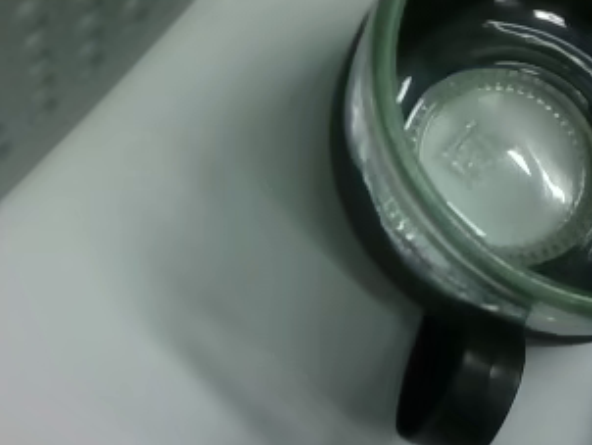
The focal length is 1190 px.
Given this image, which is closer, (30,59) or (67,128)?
(30,59)

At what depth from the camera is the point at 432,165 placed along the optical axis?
228 mm

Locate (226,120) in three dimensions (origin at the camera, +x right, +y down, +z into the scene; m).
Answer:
(-0.013, -0.020, 0.230)

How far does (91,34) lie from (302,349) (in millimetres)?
75

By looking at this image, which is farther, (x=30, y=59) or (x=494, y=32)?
(x=494, y=32)

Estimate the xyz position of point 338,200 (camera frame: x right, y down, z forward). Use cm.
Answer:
(0.8, -0.4, 22.9)

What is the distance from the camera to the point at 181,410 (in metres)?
0.22

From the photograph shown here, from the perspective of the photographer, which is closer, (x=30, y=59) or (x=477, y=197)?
(x=30, y=59)

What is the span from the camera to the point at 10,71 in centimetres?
16.1

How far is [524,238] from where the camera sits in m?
0.23

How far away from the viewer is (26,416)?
21.1 cm

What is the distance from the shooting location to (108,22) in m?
0.18

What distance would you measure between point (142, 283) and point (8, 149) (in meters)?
0.04

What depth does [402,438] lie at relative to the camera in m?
0.20

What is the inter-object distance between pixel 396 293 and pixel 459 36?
5.0cm

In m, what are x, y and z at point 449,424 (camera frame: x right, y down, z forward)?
(0.024, 0.031, 0.186)

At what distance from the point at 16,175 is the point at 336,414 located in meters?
0.07

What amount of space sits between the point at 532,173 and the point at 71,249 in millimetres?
88

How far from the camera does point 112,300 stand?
0.22 metres

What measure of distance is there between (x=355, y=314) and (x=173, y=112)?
5.2cm

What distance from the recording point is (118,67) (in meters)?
0.21
